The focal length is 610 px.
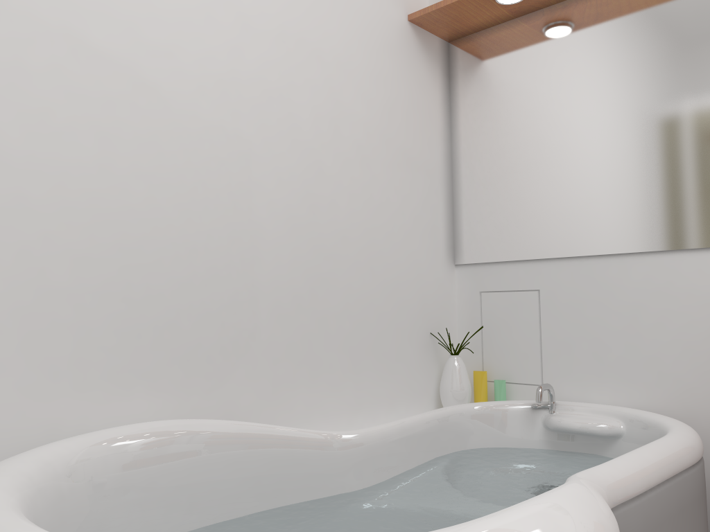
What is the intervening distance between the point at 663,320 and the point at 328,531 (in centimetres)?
123

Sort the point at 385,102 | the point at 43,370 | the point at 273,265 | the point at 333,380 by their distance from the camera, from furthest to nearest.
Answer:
1. the point at 385,102
2. the point at 333,380
3. the point at 273,265
4. the point at 43,370

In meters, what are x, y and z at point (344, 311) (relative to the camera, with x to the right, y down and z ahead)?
(-0.03, 0.14, 1.91)

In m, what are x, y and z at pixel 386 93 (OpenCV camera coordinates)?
(0.11, -0.60, 2.13)

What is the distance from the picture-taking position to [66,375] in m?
1.29

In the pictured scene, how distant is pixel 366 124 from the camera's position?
6.70 feet

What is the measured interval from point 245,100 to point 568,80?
1.13m

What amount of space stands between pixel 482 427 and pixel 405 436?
38 centimetres

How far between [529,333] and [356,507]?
1.04 meters

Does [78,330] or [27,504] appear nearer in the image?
[27,504]

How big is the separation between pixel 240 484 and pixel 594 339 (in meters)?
1.25

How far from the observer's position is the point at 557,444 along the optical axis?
1936mm

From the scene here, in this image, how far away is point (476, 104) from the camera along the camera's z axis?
2340 mm

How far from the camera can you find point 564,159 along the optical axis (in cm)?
210

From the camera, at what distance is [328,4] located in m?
1.94

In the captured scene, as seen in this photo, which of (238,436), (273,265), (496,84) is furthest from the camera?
(496,84)

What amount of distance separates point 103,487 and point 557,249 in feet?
5.17

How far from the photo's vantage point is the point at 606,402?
6.50 feet

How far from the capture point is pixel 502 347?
2.24 m

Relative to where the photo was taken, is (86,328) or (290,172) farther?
(290,172)

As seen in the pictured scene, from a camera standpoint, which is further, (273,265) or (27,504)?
(273,265)

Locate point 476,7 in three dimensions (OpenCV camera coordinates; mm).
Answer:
(426, -906, 2151)

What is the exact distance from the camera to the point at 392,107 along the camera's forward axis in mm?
2150
